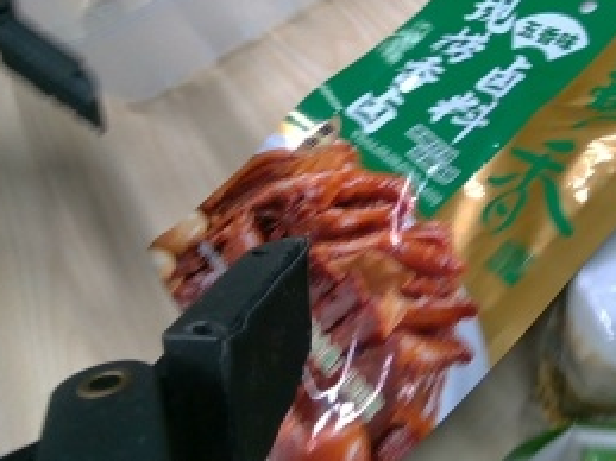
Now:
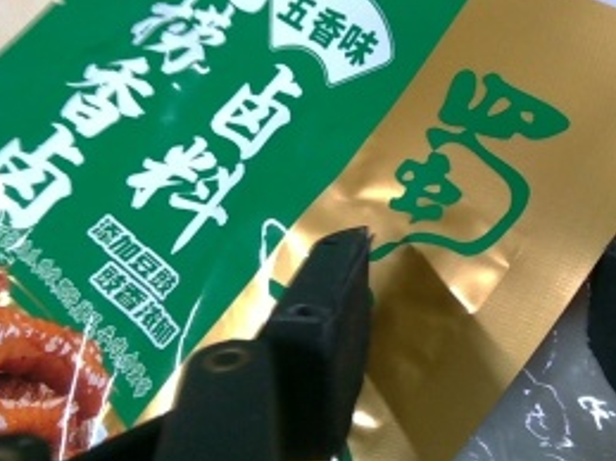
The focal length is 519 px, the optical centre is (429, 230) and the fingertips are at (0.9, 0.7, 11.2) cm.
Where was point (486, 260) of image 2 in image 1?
out of view
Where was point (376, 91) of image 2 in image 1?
[577, 60]
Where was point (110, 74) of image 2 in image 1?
[420, 64]
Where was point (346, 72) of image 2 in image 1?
[559, 54]
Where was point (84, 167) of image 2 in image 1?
[404, 105]
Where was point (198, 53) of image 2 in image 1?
[469, 54]
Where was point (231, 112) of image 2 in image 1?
[488, 80]
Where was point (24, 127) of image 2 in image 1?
[372, 87]
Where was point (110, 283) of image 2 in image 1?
[418, 155]
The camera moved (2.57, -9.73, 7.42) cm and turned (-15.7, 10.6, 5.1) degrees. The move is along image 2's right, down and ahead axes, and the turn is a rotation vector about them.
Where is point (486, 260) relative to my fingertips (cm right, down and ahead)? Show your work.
Same point in image 1: out of view, so can't triangulate
Estimated depth ≈ 10.3 cm
Right of the camera = (x - centre x) × depth / focal length = (486 - 429) × 10.3 / 519 = 1.1 cm
Down from the camera = (y - centre y) × depth / focal length = (260 - 230) × 10.3 / 519 = 0.6 cm
From the fingertips = (right, down, depth) - fingertips = (1.1, 0.6, 10.3) - (0.9, 0.7, 11.2) = (0.2, -0.1, -0.9) cm
Between the fingers? yes
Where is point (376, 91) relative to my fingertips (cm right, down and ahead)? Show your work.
Same point in image 1: (577, 60)
Lens distortion: small
Corrected for the turn = (577, 60) rotated by (15.7, -10.6, -5.1) degrees = (467, -119)
Shift in y = -119 - 91 = -210 px
Pixels from centre = -119 - 230 = -349 px
Depth = (focal length × move down - pixels from centre × move ahead) / shift = (519 × (-9.73) - (-349) × 7.42) / (-210) = (-5049.87 - (-2589.58)) / (-210) = -2460.29 / (-210) = 11.7 cm
Right of the camera = (x - centre x) × depth / focal length = (376 - 429) × 11.7 / 519 = -1.2 cm
Down from the camera = (y - centre y) × depth / focal length = (91 - 230) × 11.7 / 519 = -3.1 cm
From the fingertips = (right, down, depth) - fingertips = (-1.2, -3.1, 11.7) - (0.9, 0.7, 11.2) = (-2.1, -3.8, 0.5) cm
Between the fingers? no
